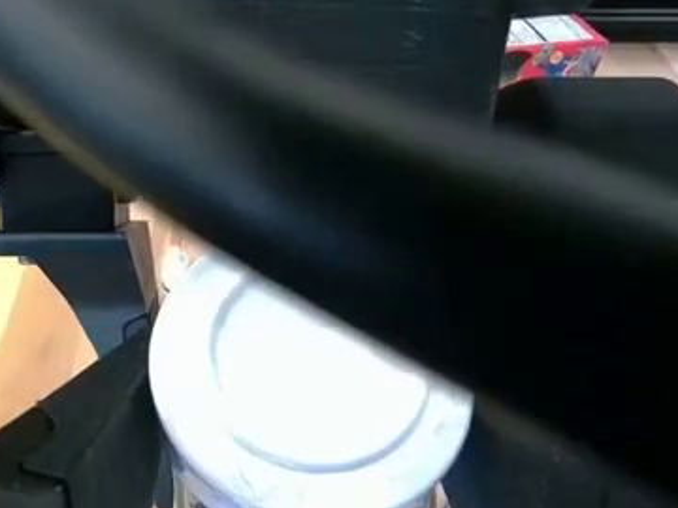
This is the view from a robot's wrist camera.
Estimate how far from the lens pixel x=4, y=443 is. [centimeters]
About 6.0 centimeters.
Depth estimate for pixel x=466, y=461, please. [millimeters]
About 90 millimeters.
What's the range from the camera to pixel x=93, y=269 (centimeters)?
About 11.7 centimeters.
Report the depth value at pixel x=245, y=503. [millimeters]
About 73 millimeters.
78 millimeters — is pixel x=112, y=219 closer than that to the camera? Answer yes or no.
No.
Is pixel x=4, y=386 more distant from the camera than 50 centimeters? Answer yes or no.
No.
